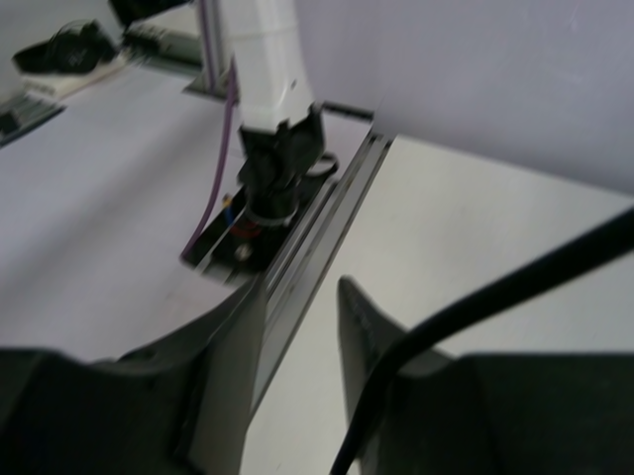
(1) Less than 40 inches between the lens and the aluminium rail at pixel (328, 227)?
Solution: Yes.
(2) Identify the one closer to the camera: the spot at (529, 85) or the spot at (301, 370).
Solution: The spot at (301, 370).
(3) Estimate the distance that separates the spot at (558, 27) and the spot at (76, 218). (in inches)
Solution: 27.1 inches.
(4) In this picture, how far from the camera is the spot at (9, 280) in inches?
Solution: 16.5 inches.
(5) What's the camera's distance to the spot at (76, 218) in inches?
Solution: 19.4 inches.
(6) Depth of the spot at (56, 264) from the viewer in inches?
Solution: 17.3 inches.
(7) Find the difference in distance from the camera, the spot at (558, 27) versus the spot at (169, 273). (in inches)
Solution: 3.3 inches.
